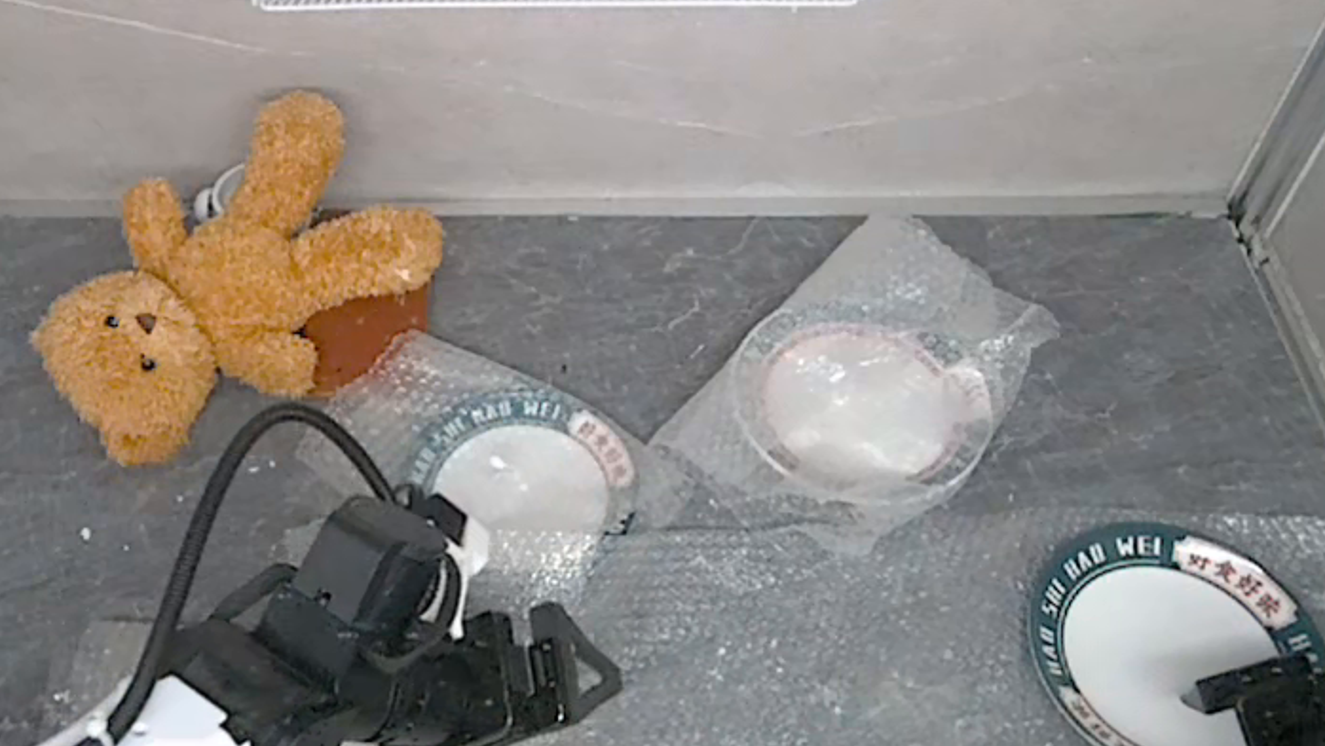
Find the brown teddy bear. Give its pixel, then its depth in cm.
(137, 359), 102.3 cm
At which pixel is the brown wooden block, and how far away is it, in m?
(348, 336), 1.101 m
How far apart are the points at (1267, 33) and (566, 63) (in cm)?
57.2
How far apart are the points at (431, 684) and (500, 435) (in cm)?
35.2
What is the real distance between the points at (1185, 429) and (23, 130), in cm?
99.4
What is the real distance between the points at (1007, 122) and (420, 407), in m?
0.57
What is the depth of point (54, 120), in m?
1.19
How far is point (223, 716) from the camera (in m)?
0.59
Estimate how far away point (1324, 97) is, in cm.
114.7
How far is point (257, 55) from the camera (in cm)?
114.2
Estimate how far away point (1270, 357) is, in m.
1.14
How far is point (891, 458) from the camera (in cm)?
104.5
